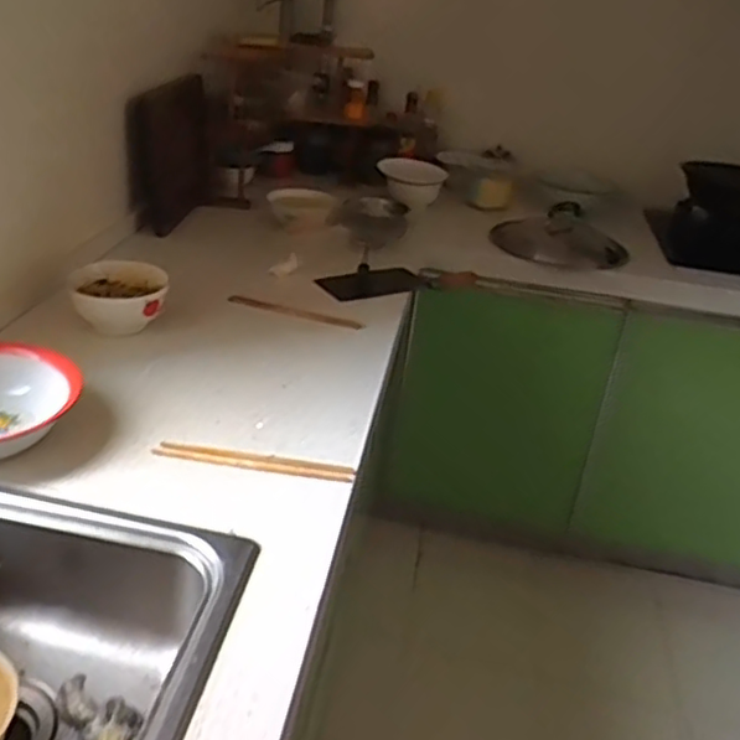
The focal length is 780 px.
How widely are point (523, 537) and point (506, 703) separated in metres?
0.455

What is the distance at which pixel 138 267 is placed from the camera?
3.891ft

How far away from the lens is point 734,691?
1633 mm

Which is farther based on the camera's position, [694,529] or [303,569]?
[694,529]

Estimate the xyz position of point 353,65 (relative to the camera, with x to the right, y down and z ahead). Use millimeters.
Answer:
(-40, -730, 1828)

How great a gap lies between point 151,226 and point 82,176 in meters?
0.355

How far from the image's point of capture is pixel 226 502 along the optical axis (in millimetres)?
854

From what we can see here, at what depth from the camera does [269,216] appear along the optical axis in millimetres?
1579

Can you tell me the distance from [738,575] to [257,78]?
1549 millimetres

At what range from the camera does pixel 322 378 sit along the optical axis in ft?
3.576

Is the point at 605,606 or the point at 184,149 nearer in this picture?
the point at 184,149

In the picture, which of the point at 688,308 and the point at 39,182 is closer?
the point at 688,308

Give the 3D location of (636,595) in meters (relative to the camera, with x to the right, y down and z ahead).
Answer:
(0.587, 0.496, 1.803)

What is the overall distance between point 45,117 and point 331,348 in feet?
3.176

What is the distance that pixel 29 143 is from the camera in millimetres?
1637

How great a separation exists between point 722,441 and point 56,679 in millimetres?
1656

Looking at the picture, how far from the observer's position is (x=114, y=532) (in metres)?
0.804

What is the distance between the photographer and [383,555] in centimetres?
179.2

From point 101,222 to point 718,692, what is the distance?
1641 mm

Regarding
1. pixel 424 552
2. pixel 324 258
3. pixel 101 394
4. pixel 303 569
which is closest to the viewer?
pixel 303 569

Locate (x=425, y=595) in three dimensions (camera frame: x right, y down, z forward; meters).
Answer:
(0.118, 0.489, 1.747)

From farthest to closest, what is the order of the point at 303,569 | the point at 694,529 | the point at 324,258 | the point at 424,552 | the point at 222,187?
the point at 694,529 > the point at 424,552 > the point at 222,187 > the point at 324,258 > the point at 303,569

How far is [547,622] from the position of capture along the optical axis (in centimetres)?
171.0
